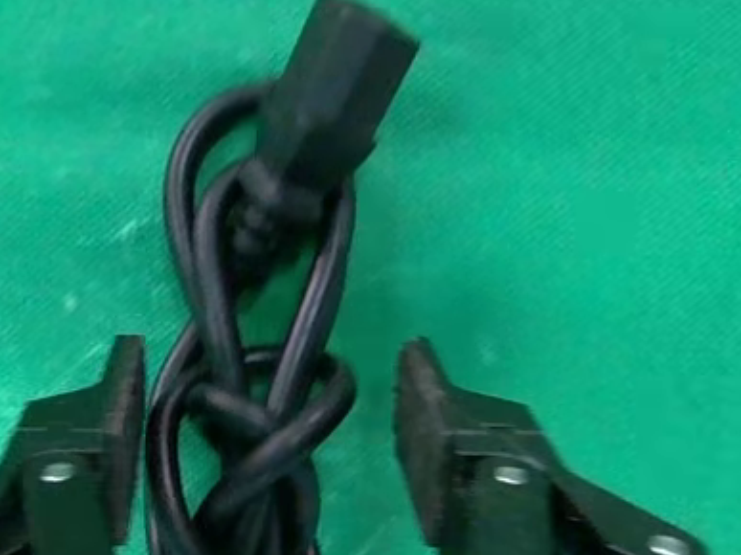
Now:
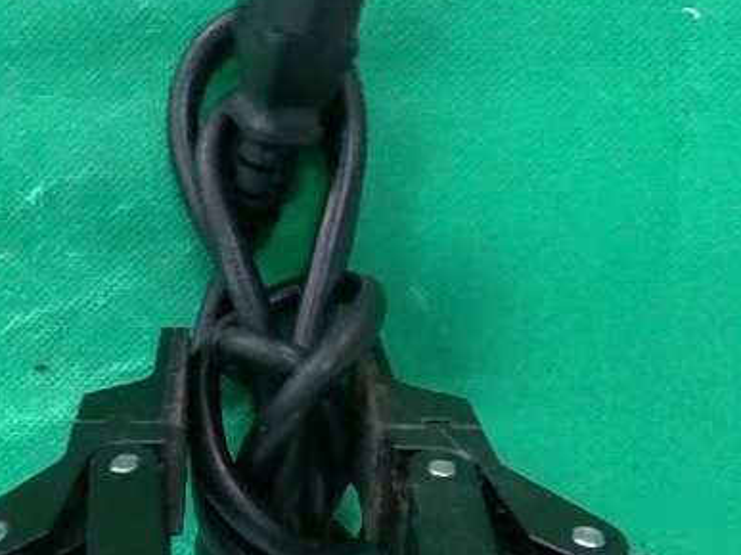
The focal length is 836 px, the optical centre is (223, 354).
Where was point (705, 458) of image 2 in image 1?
out of view
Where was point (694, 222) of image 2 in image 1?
out of view
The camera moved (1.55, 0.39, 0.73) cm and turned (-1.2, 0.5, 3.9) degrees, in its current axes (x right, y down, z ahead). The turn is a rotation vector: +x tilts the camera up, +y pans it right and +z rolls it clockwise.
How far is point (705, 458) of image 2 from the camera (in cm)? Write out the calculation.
Match in image 1: out of view, so can't triangulate
Estimated depth ≈ 18.9 cm
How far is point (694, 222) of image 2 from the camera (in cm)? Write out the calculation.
Match in image 1: out of view, so can't triangulate
Estimated depth ≈ 18.1 cm
